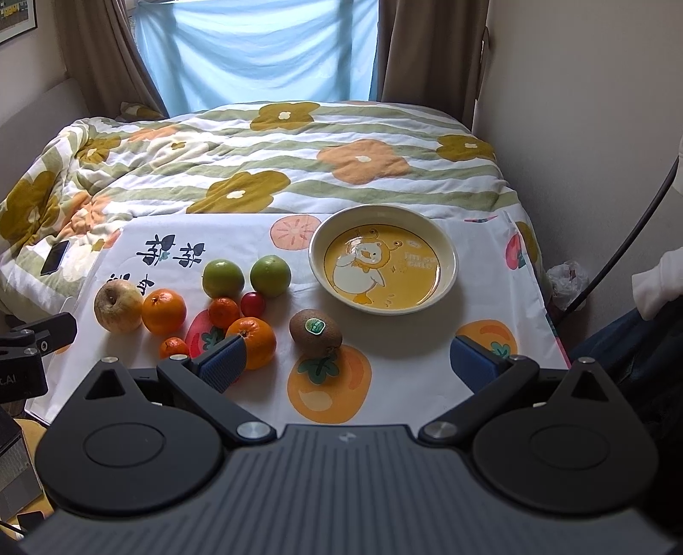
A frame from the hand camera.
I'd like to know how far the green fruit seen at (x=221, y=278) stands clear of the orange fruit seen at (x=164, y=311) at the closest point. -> 30 millimetres.
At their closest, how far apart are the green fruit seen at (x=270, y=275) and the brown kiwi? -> 53 millimetres.
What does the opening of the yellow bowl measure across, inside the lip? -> 188 millimetres.
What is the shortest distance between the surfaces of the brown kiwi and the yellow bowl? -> 36 millimetres.
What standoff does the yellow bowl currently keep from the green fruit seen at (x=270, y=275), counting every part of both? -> 29 millimetres.
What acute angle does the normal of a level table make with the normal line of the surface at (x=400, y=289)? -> 2°.
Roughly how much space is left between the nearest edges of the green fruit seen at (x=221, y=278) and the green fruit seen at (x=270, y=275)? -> 9 millimetres.
